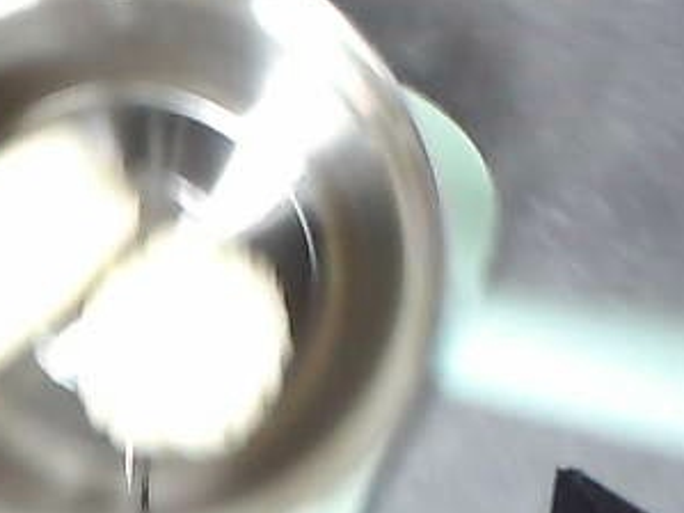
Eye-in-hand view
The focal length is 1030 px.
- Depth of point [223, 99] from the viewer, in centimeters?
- 25.7 centimeters
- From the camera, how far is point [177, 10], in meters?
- 0.240 meters
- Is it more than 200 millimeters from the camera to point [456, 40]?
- Yes
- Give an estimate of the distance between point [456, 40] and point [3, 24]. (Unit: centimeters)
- 19.7 centimeters
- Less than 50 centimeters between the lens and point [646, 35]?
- Yes
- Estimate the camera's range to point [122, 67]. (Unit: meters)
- 0.253 meters
